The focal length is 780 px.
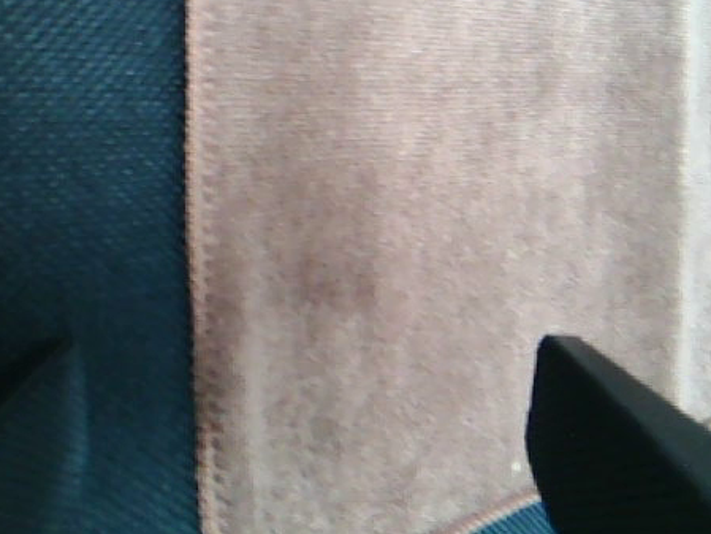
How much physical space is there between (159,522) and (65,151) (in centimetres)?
6.4

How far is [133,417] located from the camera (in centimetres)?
12.8

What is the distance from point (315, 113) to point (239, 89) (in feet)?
0.058

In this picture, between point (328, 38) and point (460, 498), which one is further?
point (460, 498)

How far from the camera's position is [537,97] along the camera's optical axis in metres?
0.188

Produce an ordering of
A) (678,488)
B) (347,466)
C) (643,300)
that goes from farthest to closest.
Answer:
(643,300) > (347,466) > (678,488)

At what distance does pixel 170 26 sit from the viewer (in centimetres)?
12.0

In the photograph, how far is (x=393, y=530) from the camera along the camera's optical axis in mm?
176

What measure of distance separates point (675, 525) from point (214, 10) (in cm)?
9.6

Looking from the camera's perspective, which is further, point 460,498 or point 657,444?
point 460,498

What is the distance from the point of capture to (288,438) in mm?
151

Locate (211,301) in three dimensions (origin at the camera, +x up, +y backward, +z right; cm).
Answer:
(-0.6, -13.3, -2.5)

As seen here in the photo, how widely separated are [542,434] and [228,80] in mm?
74

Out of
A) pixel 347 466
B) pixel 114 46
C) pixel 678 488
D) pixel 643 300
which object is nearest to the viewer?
pixel 678 488

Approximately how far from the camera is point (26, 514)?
0.098m

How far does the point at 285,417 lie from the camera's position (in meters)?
0.149

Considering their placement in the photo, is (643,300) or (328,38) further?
(643,300)

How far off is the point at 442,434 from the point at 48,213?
106 mm

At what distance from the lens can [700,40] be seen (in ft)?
0.777

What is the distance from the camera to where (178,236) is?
128 millimetres

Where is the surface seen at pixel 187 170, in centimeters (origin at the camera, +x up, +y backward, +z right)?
(1.6, -12.6, -2.8)

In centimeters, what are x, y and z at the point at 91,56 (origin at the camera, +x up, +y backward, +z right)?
(3.1, -11.1, -3.9)
